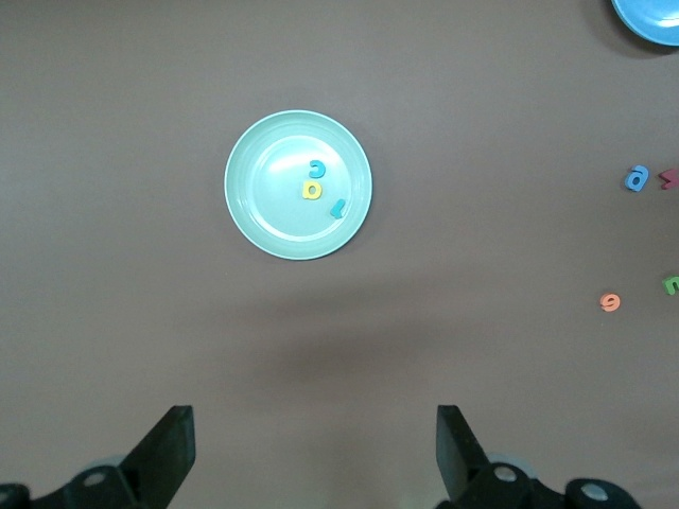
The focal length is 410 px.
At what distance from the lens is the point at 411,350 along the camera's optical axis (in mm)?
608

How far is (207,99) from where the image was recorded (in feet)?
1.814

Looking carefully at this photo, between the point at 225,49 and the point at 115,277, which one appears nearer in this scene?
the point at 225,49

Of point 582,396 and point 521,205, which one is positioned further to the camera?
point 582,396

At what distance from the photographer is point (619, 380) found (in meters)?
0.618

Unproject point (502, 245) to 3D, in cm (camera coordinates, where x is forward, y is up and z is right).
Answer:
(58.6, 2.0, 22.8)

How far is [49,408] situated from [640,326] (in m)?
0.897

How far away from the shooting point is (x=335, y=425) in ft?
2.051

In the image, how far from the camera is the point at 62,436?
62.6cm

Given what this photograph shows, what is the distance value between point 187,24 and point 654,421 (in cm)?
89.0

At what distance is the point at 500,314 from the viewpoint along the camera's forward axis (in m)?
0.601

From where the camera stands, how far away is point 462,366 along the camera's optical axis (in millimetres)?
612

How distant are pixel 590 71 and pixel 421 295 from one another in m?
0.381

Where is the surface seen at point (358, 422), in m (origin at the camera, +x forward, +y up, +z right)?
(0.625, -0.249, 0.023)

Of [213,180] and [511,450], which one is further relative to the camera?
[511,450]

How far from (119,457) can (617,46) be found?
0.934 metres

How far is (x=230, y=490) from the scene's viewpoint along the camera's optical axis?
0.641 m

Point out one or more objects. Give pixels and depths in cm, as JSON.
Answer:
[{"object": "green plate", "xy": [256, 217], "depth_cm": 56.8}]
